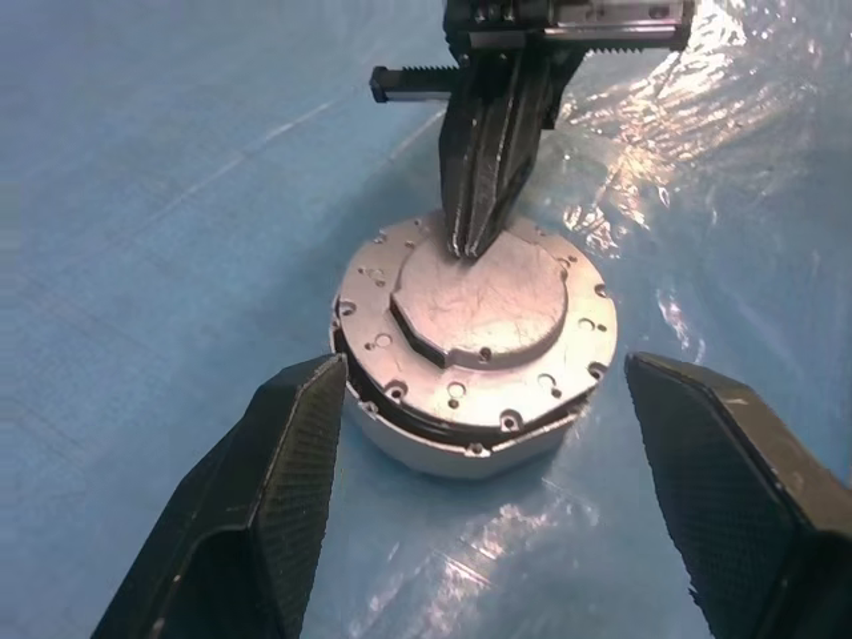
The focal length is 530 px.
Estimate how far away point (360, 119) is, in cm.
31.0
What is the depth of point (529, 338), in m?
0.157
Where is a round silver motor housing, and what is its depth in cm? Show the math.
Location: (477, 358)
Endpoints: (332, 340), (614, 354)
Size in the image = √((614 − 332)² + (354 − 340)²) = 282 px
Real size ≈ 8.9 cm
Distance from the camera = focal length × real size ÷ size in the image = 530 × 8.9 ÷ 282 = 16.7 cm
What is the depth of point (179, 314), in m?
0.221
